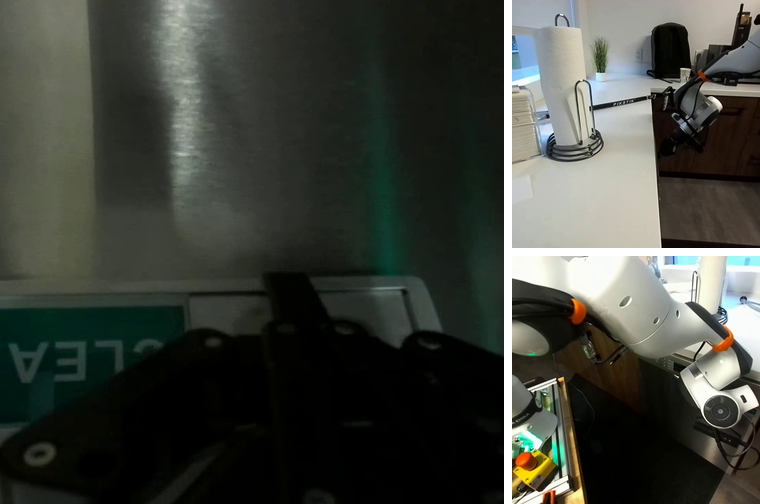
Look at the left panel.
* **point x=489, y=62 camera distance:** 29.3 centimetres.
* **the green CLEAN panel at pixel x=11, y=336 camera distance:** 15.3 centimetres.
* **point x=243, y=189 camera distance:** 20.8 centimetres.
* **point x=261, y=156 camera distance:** 21.9 centimetres.
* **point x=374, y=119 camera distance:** 24.8 centimetres.
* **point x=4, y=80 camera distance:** 20.3 centimetres.
